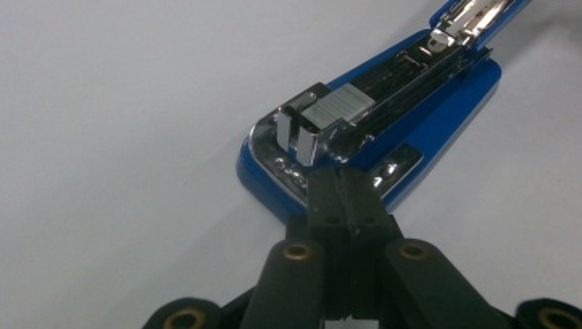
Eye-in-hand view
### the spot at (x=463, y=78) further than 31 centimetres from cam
no

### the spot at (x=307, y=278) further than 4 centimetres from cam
yes

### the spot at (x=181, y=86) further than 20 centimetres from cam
no

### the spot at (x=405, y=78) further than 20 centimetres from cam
no

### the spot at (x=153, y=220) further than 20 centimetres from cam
no

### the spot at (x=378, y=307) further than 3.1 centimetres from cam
yes

